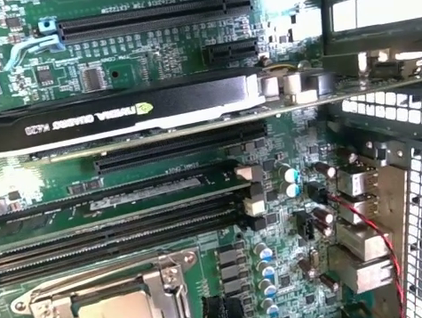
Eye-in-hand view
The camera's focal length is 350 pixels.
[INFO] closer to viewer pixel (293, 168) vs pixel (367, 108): pixel (367, 108)
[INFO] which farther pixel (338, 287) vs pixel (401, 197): pixel (338, 287)
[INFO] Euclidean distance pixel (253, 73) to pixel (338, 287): 17.1 centimetres
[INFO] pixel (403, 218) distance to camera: 19.6 centimetres
